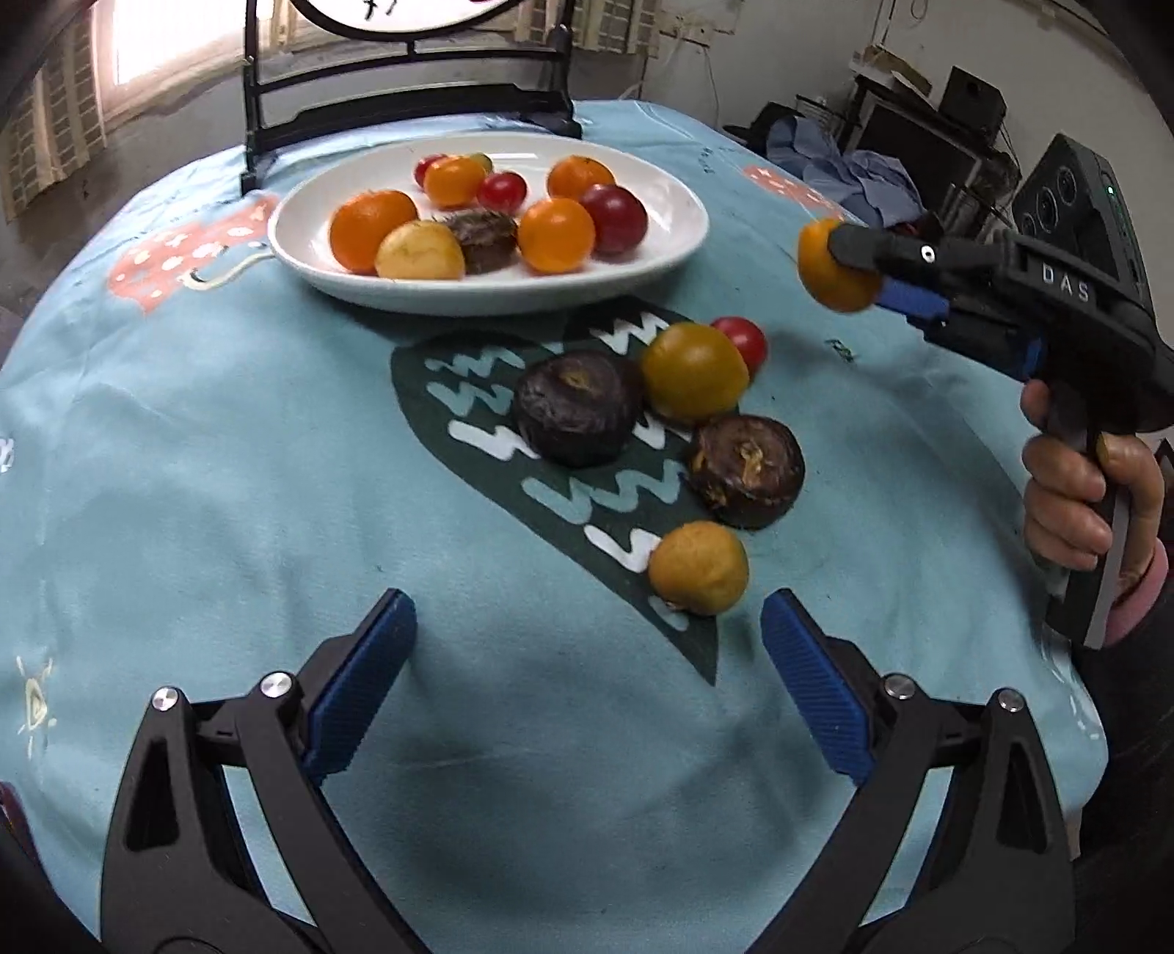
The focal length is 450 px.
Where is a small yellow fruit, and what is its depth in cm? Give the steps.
Position in the image: (698, 568)
Edges: (680, 607), (721, 526)
Apparent span = sqrt((721 - 680)**2 + (607 - 526)**2) = 91 px
Real span ~ 2.5 cm
Depth = focal length * real span / apparent span = 450 * 2.5 / 91 = 12.4 cm
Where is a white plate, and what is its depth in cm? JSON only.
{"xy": [679, 223], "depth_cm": 24.0}
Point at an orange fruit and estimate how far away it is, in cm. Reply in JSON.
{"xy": [365, 220], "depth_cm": 16.4}
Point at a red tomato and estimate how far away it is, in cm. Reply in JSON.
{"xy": [743, 332], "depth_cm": 17.7}
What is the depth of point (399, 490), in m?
0.136
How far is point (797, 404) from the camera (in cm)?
19.2
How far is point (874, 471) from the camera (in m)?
0.175
